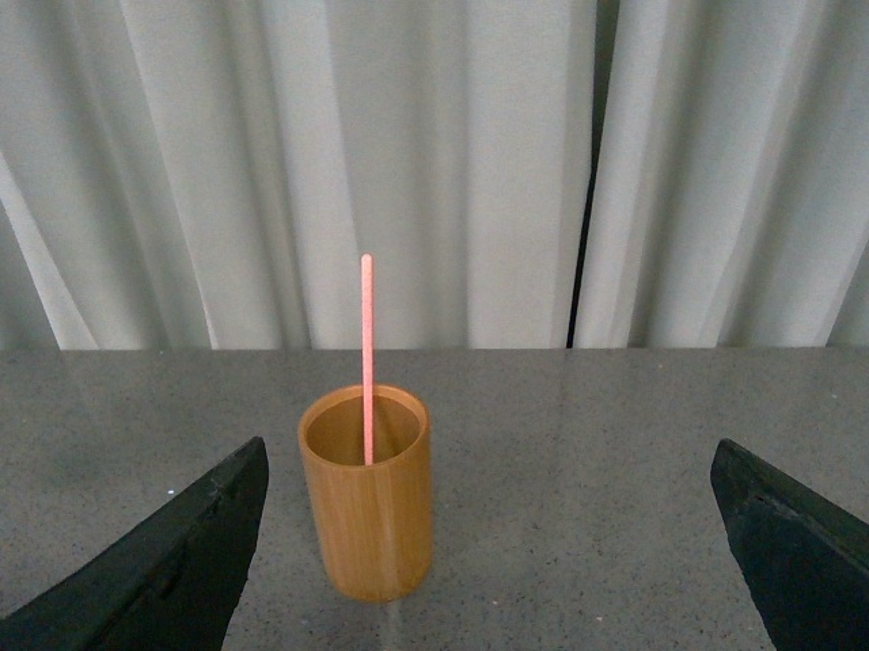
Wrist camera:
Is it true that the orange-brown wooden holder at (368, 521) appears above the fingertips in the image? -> No.
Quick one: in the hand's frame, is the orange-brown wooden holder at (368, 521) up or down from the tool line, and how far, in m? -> 0.189 m down.
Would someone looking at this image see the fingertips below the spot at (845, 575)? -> No.
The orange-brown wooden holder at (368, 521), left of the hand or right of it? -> Left.
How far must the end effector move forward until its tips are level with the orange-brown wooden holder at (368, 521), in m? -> 0.146 m forward.
